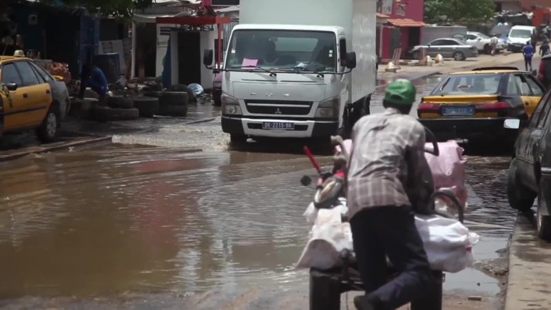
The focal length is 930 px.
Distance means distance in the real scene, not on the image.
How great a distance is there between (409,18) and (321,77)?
50051 mm

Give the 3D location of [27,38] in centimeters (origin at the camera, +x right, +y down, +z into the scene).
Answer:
(-663, -313, 2491)

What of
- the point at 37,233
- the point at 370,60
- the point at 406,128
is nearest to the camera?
the point at 406,128

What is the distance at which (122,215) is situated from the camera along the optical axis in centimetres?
1045

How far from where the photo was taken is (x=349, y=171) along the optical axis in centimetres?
539

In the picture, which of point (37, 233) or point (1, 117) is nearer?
point (37, 233)

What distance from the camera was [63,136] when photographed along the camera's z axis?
1798 centimetres

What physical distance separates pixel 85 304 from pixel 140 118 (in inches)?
592

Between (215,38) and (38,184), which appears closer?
(38,184)

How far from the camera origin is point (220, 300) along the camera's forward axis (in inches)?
278

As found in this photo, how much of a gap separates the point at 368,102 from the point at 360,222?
57.2 ft

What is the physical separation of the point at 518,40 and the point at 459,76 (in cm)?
5217

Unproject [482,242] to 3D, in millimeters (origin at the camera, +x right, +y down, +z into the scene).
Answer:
(2086, 878, 9375)

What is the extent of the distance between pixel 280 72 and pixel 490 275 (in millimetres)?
8530

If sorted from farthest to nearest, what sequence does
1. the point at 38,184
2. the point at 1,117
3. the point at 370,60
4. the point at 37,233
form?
the point at 370,60, the point at 1,117, the point at 38,184, the point at 37,233

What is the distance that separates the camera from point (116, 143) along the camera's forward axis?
17516mm

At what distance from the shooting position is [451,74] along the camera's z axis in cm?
1681

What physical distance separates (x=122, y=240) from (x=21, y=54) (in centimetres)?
1159

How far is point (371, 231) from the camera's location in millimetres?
5238

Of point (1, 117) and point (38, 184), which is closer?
point (38, 184)

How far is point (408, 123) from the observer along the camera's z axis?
531 cm

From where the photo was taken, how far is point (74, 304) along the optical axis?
22.7 feet

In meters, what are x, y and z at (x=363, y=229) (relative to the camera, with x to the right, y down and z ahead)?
(0.49, 0.42, 5.22)
